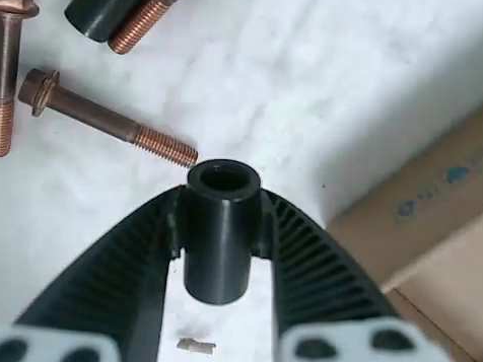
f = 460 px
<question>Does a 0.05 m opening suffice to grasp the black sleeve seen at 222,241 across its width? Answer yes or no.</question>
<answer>Yes</answer>
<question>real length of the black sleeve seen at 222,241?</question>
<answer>0.042 m</answer>
